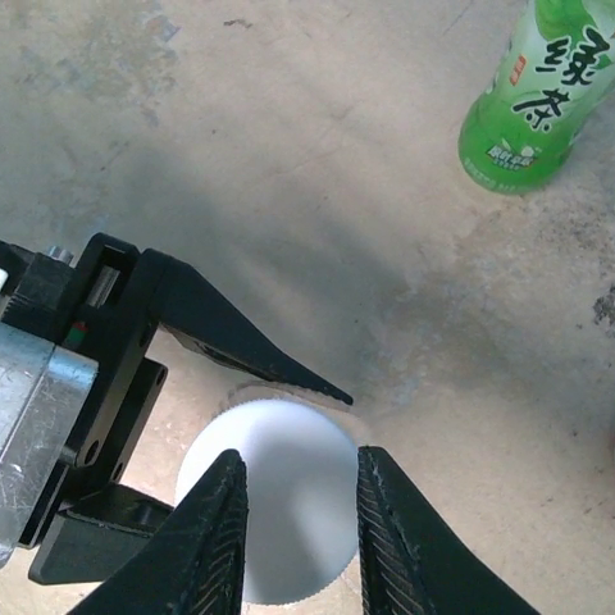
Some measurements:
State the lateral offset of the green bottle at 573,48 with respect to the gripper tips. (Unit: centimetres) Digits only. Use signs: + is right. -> +11.6
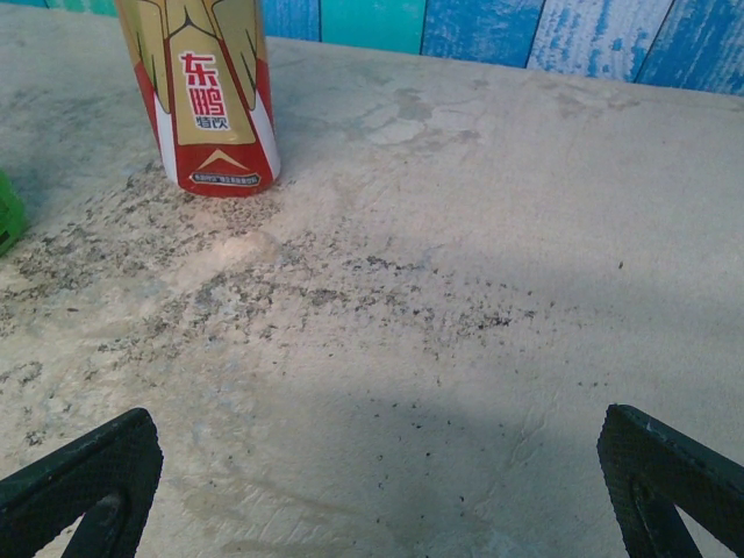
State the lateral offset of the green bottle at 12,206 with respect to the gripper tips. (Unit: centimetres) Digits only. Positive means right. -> -18.9
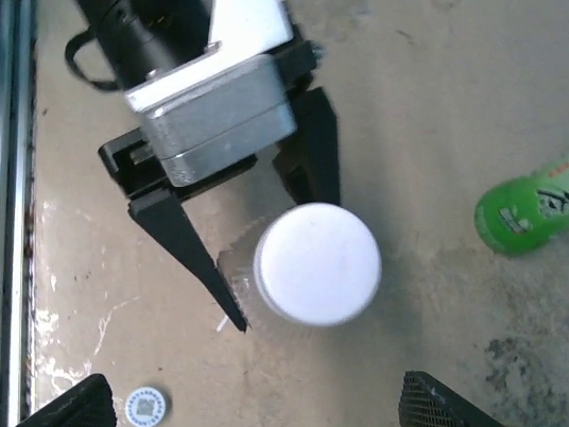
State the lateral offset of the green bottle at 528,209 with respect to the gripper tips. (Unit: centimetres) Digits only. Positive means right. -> +22.0
